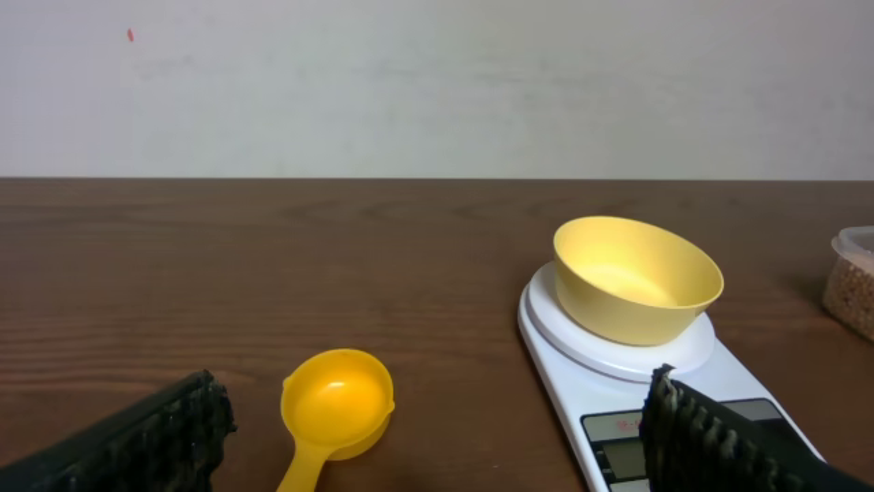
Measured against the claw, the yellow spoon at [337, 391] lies left.
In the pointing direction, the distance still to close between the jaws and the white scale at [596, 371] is sixteen centimetres.
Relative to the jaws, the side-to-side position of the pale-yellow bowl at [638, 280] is sixteen centimetres right.
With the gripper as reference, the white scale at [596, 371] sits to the right.
